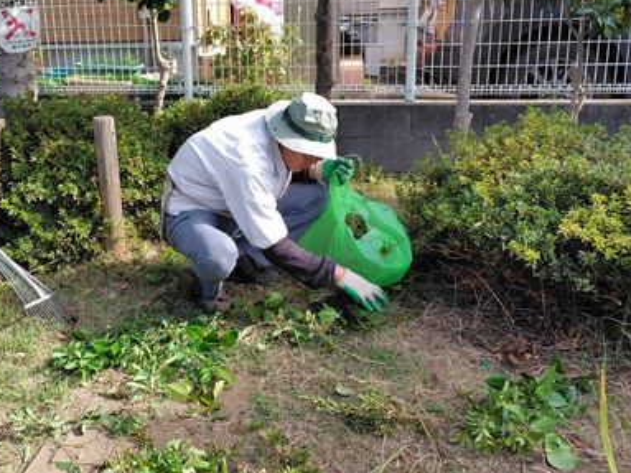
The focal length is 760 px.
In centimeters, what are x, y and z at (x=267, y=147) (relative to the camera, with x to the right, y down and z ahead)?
(-22, -41, 355)

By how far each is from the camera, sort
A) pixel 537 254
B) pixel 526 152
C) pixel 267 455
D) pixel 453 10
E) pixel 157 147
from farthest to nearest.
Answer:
pixel 453 10 > pixel 157 147 > pixel 526 152 > pixel 537 254 > pixel 267 455

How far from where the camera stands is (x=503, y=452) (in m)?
2.58

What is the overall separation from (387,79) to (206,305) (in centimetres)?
319

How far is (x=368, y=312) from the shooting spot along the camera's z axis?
3.49m

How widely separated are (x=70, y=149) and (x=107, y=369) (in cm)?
156

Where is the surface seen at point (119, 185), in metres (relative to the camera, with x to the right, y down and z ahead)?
(-1.10, -0.29, 4.29)

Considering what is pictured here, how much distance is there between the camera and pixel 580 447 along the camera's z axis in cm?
263

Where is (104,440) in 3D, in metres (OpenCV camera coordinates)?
(-0.75, 0.72, 2.69)

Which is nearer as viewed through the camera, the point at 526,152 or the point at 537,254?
the point at 537,254

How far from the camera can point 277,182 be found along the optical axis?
143 inches

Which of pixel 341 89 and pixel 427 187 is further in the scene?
pixel 341 89

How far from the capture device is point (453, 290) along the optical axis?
368cm

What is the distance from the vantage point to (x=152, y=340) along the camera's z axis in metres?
3.35

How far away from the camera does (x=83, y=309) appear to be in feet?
12.3

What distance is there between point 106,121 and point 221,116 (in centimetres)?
105

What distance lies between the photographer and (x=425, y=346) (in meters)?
3.30

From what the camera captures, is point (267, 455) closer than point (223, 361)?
Yes

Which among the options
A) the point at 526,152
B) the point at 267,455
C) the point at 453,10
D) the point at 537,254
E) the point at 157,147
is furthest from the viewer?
the point at 453,10

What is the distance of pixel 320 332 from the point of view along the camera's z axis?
3385mm

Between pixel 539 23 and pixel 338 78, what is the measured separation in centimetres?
161

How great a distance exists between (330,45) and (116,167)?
1.92 metres

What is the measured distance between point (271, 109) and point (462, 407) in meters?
1.65
